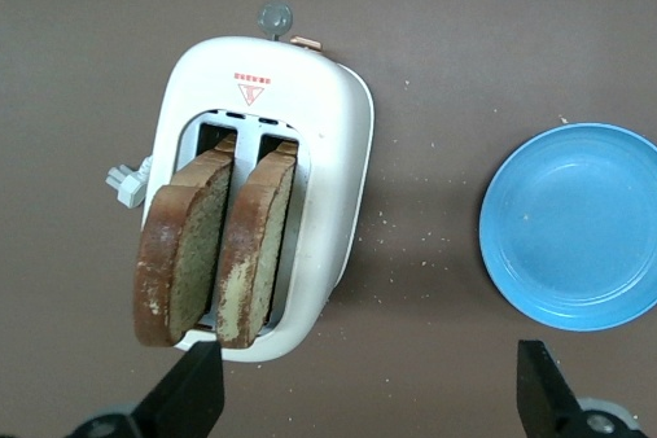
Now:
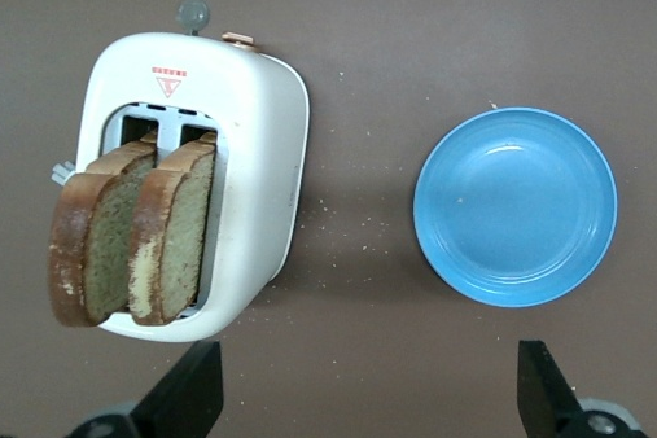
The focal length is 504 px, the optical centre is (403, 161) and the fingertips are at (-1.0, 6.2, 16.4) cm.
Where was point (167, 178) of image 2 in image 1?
[261, 193]
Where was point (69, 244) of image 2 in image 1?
[158, 261]
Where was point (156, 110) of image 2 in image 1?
[235, 118]
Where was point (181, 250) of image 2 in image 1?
[264, 269]
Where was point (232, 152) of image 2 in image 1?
[314, 165]
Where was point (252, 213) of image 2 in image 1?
[329, 229]
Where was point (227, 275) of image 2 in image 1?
[303, 293]
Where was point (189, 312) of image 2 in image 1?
[263, 332]
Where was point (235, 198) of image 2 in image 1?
[314, 214]
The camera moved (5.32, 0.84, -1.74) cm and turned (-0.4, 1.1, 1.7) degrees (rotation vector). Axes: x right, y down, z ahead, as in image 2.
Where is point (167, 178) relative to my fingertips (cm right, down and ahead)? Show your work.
In image 1: (261, 193)
Lens distortion: small
Corrected for the turn = (261, 193) rotated by (0.4, -1.1, -1.7) degrees = (252, 194)
Parallax in x = 252 - 167 = 85 px
Pixels from centre = 252 - 403 = -151 px
Depth = (focal length * move right - pixels from centre * move ahead) / parallax = (504 * 5.32 - (-151) * (-1.74)) / 85 = (2681.28 - 262.74) / 85 = 2418.54 / 85 = 28.5 cm
Right of the camera = (x - centre x) * depth / focal length = (167 - 403) * 28.5 / 504 = -13.3 cm
Down from the camera = (y - centre y) * depth / focal length = (178 - 161) * 28.5 / 504 = 1.0 cm
From the fingertips = (right, down, depth) - fingertips = (-13.3, 1.0, 28.5) - (-1.0, 6.2, 16.4) = (-12.3, -5.2, 12.1) cm
Is that point where the fingertips would close? no
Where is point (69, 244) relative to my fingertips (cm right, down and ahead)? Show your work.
In image 1: (158, 261)
Lens distortion: small
Corrected for the turn = (158, 261) rotated by (0.4, -1.1, -1.7) degrees = (149, 266)
Parallax in x = 149 - 69 = 80 px
Pixels from centre = 149 - 403 = -254 px
Depth = (focal length * move right - pixels from centre * move ahead) / parallax = (504 * 5.32 - (-254) * (-1.74)) / 80 = (2681.28 - 441.96) / 80 = 2239.32 / 80 = 28.0 cm
Right of the camera ~ -18.8 cm
Down from the camera ~ 4.7 cm
From the fingertips = (right, down, depth) - fingertips = (-18.8, 4.7, 28.0) - (-1.0, 6.2, 16.4) = (-17.8, -1.5, 11.6) cm
Is that point where the fingertips would close? no
